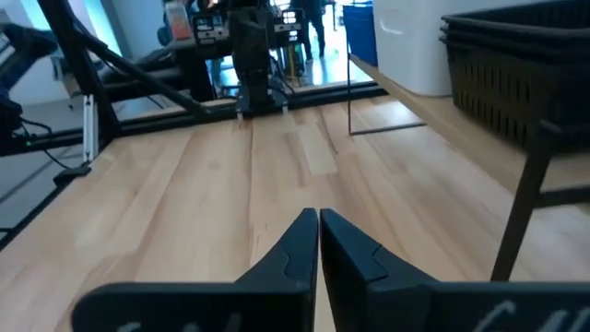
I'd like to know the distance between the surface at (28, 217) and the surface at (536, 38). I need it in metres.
0.626
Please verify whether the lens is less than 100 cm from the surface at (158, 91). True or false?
true
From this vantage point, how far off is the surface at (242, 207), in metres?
0.409
